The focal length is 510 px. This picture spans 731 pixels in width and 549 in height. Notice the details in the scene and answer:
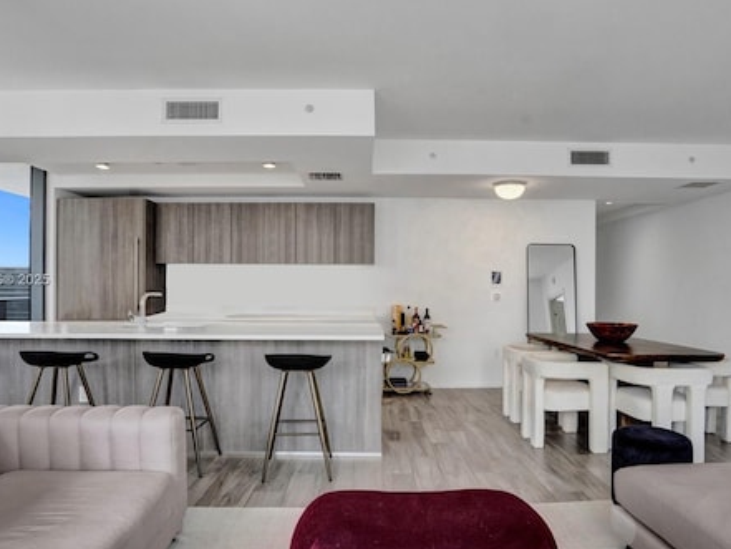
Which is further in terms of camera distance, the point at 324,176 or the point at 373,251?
the point at 373,251

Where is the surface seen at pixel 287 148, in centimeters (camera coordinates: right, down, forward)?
(-62, -101, 412)

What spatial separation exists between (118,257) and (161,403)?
9.32 ft

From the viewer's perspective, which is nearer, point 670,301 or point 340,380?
point 340,380

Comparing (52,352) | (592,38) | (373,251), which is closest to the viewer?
(592,38)

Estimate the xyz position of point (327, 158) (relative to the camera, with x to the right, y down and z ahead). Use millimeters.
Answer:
(-326, -998, 4433)

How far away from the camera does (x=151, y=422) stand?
223 centimetres

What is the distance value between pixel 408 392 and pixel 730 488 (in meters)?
4.25

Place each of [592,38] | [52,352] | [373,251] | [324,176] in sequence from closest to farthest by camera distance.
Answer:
[592,38] < [52,352] < [324,176] < [373,251]

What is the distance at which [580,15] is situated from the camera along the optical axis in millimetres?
2701

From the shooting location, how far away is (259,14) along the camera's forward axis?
2.74m

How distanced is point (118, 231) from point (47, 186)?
1024mm

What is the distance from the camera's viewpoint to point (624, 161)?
5.13 m

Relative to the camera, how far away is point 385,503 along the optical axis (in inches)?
75.3

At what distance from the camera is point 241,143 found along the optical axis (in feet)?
13.1

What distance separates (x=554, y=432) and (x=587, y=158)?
105 inches

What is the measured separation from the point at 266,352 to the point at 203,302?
10.0ft

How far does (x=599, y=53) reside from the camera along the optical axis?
3137 mm

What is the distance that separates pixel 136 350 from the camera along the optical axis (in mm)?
3899

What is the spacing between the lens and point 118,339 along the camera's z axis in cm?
384

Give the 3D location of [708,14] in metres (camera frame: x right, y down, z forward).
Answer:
(1.79, -1.36, 2.68)

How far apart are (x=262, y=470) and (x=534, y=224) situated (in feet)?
15.4

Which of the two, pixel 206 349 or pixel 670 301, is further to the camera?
pixel 670 301
